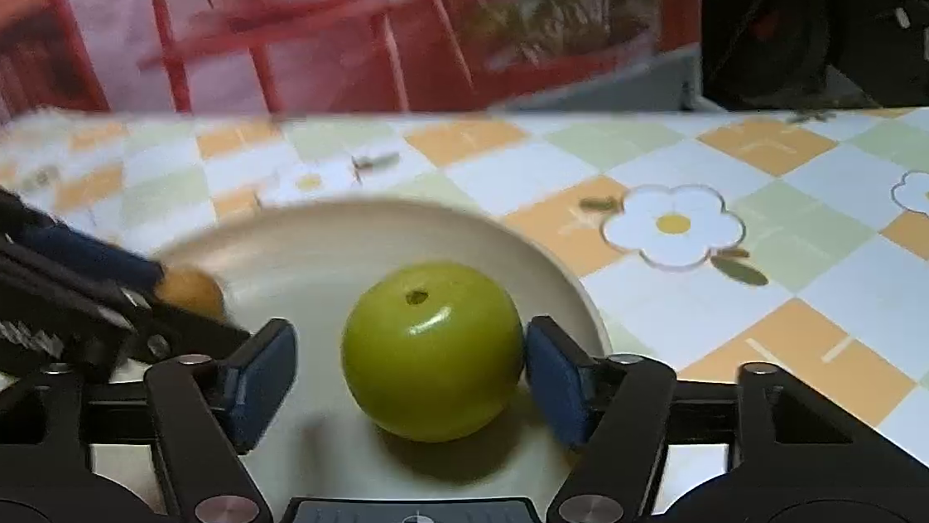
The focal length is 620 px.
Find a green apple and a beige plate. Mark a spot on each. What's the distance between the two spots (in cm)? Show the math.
Green apple: at (431, 340), depth ~ 12.5 cm
Beige plate: at (303, 265), depth ~ 23.5 cm
Offset across the image ~ 4.6 cm
Depth offset = 23.5 - 12.5 = 11.0 cm
Total distance = sqrt(offset across the image**2 + depth offset**2) = sqrt(4.6**2 + 11.0**2) = 11.9 cm
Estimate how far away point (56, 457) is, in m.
0.060
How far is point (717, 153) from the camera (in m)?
0.263
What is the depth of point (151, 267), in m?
0.209
